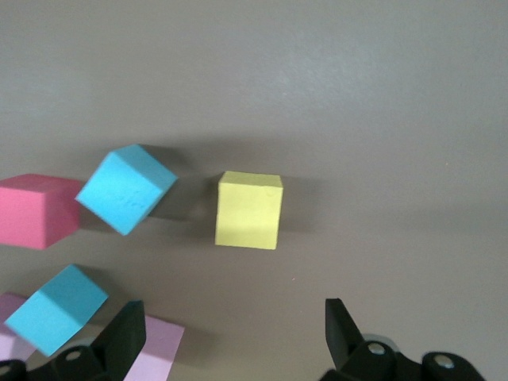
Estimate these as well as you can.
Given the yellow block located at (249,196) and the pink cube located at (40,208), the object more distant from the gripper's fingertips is the pink cube.
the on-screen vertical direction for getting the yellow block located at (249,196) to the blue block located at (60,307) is down
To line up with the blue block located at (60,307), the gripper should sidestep left.
